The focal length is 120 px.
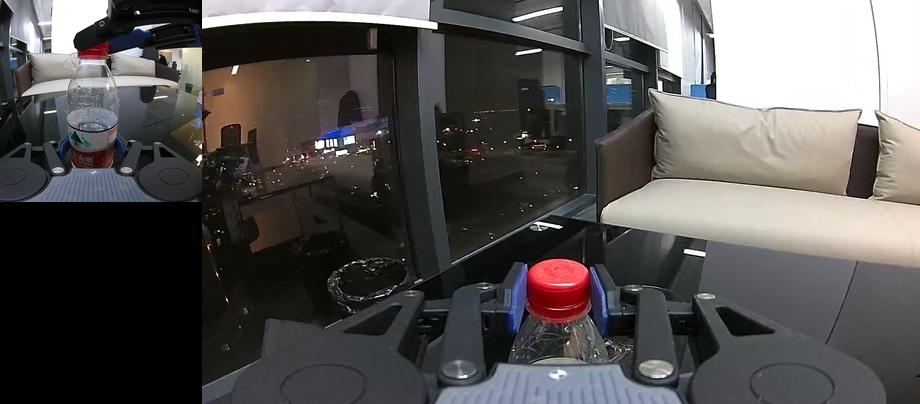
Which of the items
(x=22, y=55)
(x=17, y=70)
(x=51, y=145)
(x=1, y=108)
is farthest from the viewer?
(x=22, y=55)

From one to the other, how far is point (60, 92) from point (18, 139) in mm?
396

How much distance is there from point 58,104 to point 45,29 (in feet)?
12.804

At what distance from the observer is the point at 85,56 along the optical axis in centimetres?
9.8

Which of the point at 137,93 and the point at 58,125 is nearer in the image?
the point at 58,125

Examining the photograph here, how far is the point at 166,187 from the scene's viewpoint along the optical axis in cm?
3.9

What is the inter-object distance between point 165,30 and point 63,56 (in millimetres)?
1314

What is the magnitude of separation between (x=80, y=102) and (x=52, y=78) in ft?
4.116

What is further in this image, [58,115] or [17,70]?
[17,70]

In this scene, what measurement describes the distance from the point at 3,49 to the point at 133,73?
2142 millimetres

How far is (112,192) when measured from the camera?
0.040 m

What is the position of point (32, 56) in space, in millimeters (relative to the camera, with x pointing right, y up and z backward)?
(-762, 510, -1068)

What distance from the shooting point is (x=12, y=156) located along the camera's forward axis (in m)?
0.061

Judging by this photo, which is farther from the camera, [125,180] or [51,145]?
[51,145]

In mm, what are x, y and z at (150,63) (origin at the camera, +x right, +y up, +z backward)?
(737, 551, -1539)

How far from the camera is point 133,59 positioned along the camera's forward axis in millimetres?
1471

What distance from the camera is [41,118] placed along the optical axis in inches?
12.09

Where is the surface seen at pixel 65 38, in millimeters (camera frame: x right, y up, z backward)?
(-446, 819, -1288)

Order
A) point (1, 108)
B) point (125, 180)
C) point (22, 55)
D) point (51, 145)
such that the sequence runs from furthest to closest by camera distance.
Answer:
1. point (22, 55)
2. point (1, 108)
3. point (51, 145)
4. point (125, 180)

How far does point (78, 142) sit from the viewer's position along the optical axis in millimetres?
106

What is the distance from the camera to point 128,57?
1.462 metres

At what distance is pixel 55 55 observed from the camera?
1.194 m

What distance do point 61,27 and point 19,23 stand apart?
1166mm
